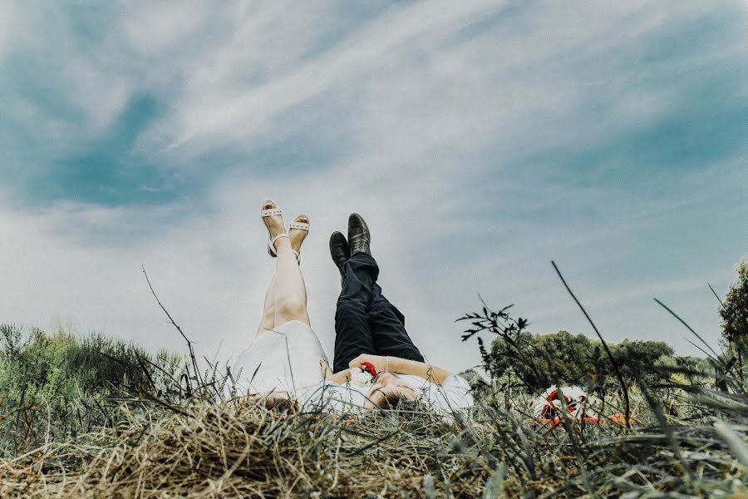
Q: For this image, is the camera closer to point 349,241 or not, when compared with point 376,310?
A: No.
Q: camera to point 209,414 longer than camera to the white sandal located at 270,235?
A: No.
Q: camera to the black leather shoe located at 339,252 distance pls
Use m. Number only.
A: 3.39
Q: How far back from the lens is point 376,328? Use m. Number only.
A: 2.66
